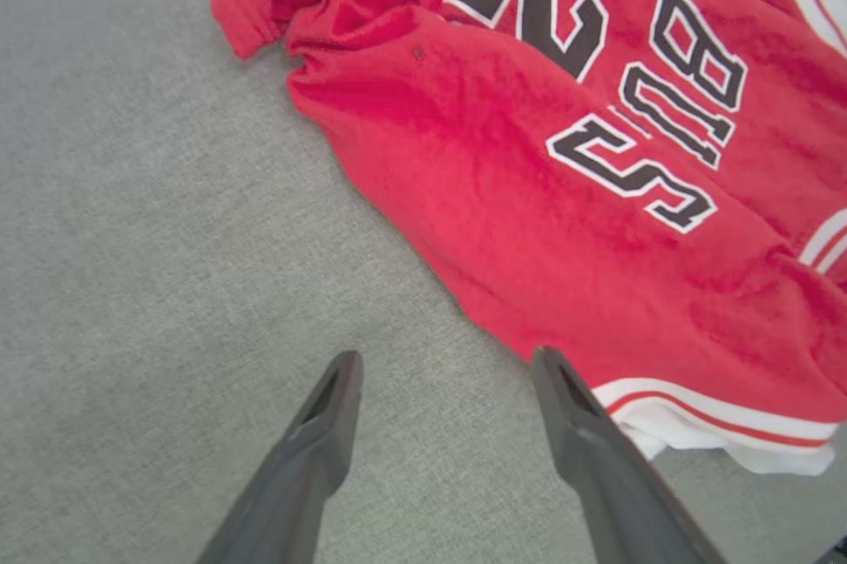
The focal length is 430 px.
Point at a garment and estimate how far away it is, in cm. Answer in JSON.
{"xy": [598, 253], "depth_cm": 19.6}
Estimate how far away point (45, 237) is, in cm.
18.5
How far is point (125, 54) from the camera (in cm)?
19.4
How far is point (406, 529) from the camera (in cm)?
20.0
